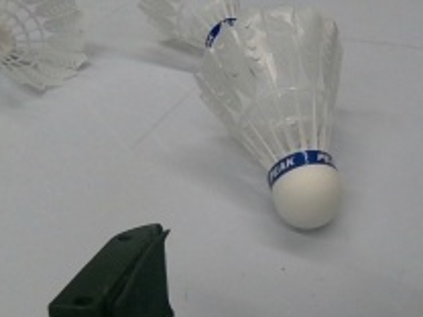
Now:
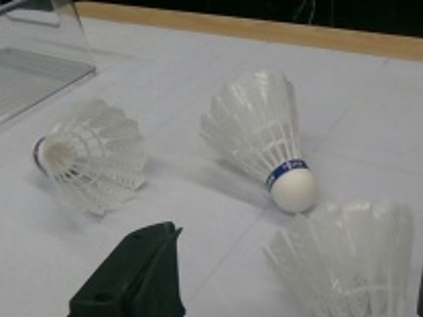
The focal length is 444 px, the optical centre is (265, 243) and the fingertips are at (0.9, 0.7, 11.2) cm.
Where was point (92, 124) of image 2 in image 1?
[27, 1]
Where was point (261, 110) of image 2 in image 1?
out of view
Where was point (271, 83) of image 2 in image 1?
out of view
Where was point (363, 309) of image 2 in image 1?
[288, 110]
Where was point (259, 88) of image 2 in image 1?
out of view
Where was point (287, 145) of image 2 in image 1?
[226, 6]
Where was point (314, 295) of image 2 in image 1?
[245, 109]
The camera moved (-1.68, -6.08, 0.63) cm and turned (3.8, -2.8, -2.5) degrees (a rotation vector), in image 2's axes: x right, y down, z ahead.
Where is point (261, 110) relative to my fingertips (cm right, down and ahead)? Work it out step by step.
Match in image 1: out of view, so can't triangulate
Estimated depth ≈ 24.6 cm
Right of the camera = (x - centre x) × depth / focal length = (261 - 265) × 24.6 / 444 = -0.2 cm
Down from the camera = (y - centre y) × depth / focal length = (110 - 243) × 24.6 / 444 = -7.4 cm
From the fingertips = (right, down, depth) - fingertips = (-0.2, -7.4, 24.6) - (0.9, 0.7, 11.2) = (-1.1, -8.1, 13.4) cm
Would the fingertips close on that exact spot? no
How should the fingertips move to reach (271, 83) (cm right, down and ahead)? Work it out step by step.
Match in image 1: out of view, so can't triangulate
Estimated depth ≈ 25.0 cm
Right of the camera = (x - centre x) × depth / focal length = (271 - 265) × 25.0 / 444 = 0.3 cm
Down from the camera = (y - centre y) × depth / focal length = (83 - 243) × 25.0 / 444 = -9.0 cm
From the fingertips = (right, down, depth) - fingertips = (0.3, -9.0, 25.0) - (0.9, 0.7, 11.2) = (-0.6, -9.7, 13.8) cm
Would the fingertips close on that exact spot? no
